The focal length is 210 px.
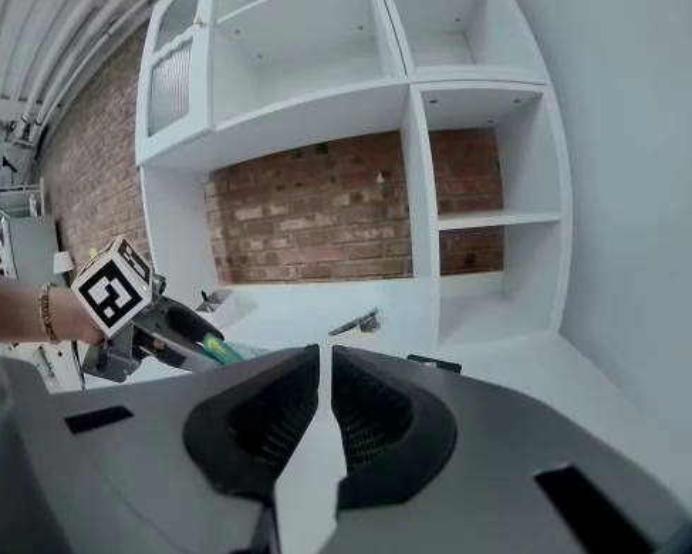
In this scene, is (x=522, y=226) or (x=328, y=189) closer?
(x=522, y=226)

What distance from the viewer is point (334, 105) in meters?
0.337

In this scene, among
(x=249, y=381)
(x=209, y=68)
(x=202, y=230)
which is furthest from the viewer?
(x=202, y=230)

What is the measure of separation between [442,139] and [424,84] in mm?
337

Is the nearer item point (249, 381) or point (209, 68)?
point (249, 381)

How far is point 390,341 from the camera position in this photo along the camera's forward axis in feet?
1.555

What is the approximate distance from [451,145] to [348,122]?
0.345 metres

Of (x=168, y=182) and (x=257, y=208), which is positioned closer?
(x=168, y=182)

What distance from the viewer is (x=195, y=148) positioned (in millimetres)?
395

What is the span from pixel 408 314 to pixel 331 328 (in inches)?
8.12

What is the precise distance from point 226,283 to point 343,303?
20.01 inches

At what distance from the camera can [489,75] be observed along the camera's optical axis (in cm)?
24.2

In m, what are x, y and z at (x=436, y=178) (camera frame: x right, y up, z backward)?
(0.285, 0.295, -0.592)

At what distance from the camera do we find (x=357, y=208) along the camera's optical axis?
2.144 feet

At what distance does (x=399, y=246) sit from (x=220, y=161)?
2.080 ft

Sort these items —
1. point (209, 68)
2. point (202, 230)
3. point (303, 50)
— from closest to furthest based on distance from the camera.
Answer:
point (209, 68), point (303, 50), point (202, 230)

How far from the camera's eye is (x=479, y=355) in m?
0.376

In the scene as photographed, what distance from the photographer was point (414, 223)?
502 mm

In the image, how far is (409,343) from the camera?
18.00 inches

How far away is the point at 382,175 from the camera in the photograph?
0.610m

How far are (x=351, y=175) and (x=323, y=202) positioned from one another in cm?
12.6

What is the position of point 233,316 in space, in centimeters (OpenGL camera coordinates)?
(-35.0, -13.1, -62.7)

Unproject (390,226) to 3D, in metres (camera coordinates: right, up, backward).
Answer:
(0.140, 0.157, -0.658)
